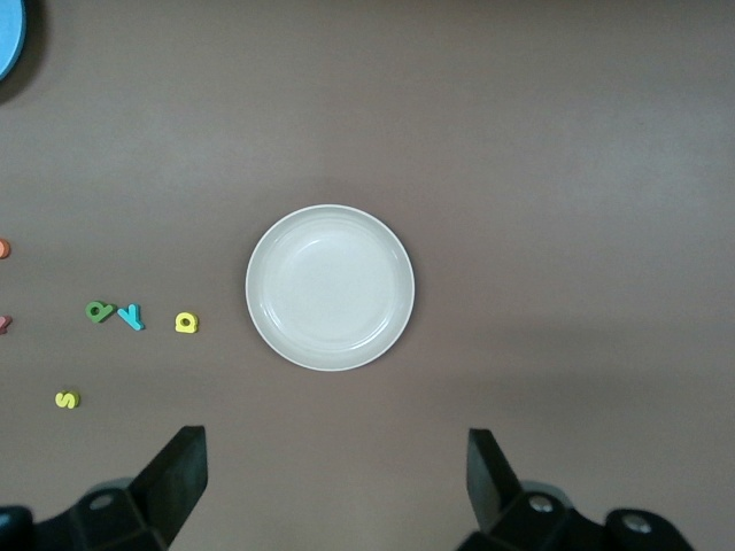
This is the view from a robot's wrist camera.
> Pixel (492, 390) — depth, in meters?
0.561 meters
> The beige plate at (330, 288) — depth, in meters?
0.542 meters
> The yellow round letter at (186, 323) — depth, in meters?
0.552 meters
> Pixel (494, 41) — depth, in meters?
0.511 meters
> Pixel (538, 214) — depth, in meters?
0.535 meters
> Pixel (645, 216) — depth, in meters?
0.534 meters
